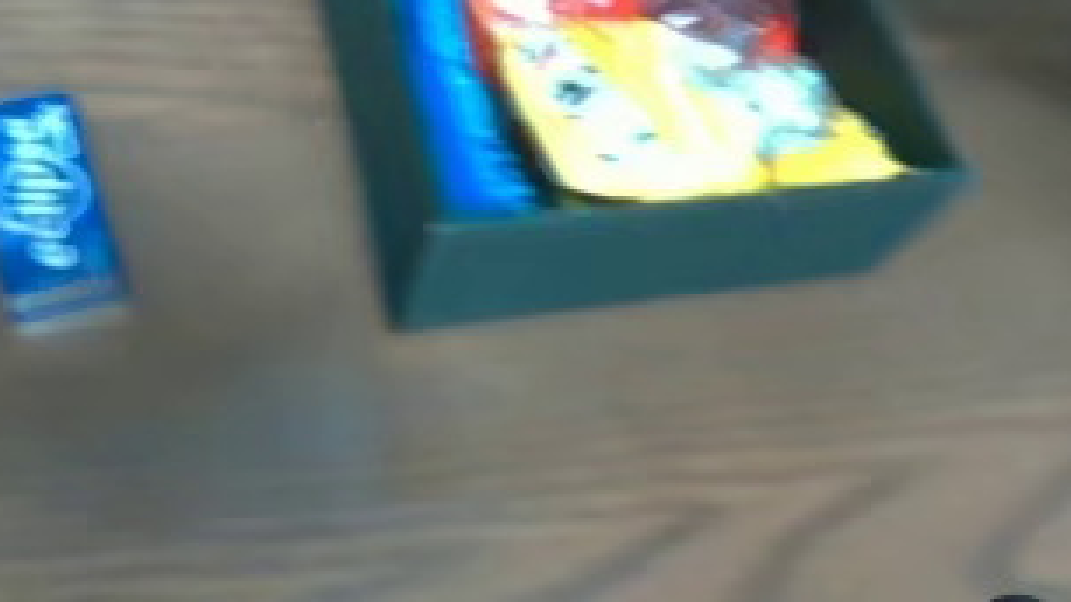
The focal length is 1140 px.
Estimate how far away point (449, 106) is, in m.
0.408
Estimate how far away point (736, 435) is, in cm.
42.1
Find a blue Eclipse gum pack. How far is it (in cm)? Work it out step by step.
Location: (47, 222)
Endpoints: (16, 100), (72, 324)
Size in the image = √((72 − 16)² + (324 − 100)²) = 231 px
Physical size ≈ 8.3 cm
Distance from the camera = focal length × physical size / size in the image = 1140 × 8.3 / 231 = 41.0 cm
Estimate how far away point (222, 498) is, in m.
0.375
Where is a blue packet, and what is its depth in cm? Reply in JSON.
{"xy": [488, 187], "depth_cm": 39.0}
